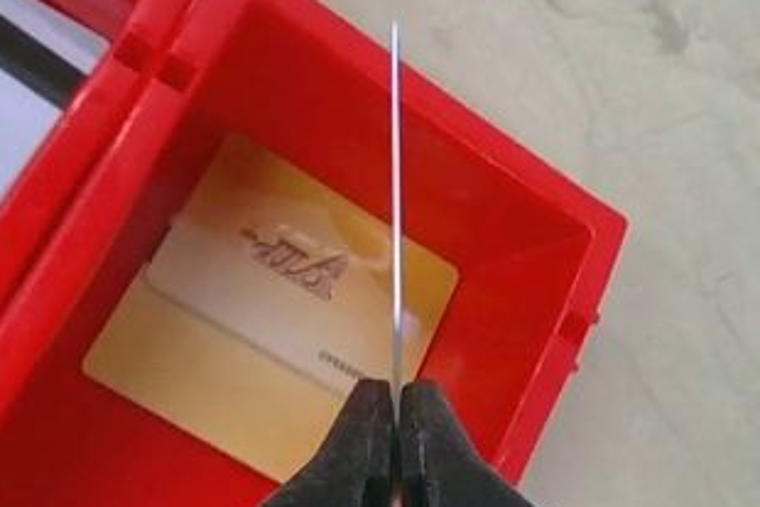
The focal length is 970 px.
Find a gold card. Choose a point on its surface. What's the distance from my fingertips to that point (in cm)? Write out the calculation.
Where the fingertips would meet: pixel (396, 399), depth ≈ 15.0 cm
Gold card: pixel (253, 319), depth ≈ 28.3 cm
Ahead = object depth - fingertip depth = 28.3 - 15.0 = 13.3 cm
Right of the fingertips ≈ -4.3 cm
Down from the fingertips ≈ -0.9 cm
Straight-line distance = √(ahead² + right² + down²) = √(13.3² + (-4.3)² + (-0.9)²) = 14.0 cm
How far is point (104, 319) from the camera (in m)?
0.267
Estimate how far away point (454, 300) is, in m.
0.305
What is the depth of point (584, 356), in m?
0.329
